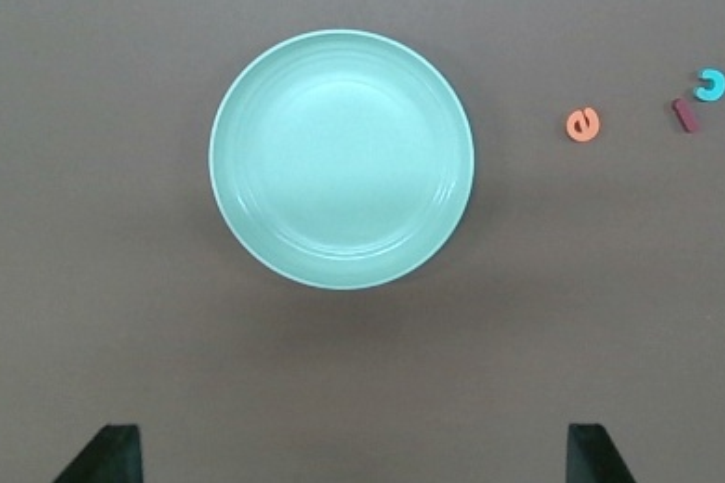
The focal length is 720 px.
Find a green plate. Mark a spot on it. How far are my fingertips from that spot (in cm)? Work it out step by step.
Where the fingertips would meet: pixel (356, 440), depth ≈ 16.4 cm
Green plate: pixel (339, 162), depth ≈ 55.7 cm
Forward = object depth - fingertip depth = 55.7 - 16.4 = 39.3 cm
Right of the fingertips ≈ -3.8 cm
Down from the fingertips ≈ -6.6 cm
Straight-line distance = √(forward² + right² + down²) = √(39.3² + (-3.8)² + (-6.6)²) = 40.0 cm
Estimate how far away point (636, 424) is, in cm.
60.7
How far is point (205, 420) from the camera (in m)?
0.597
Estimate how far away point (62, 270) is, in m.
0.572
